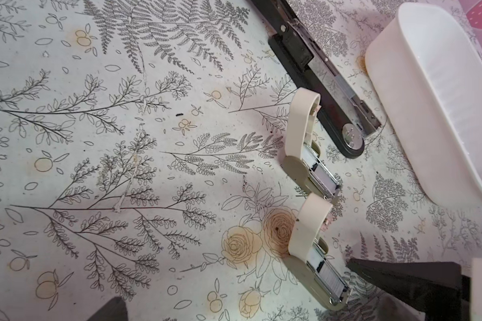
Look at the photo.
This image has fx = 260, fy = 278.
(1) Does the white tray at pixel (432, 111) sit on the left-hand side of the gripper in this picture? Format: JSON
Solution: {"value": false}
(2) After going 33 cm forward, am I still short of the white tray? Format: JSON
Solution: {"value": false}
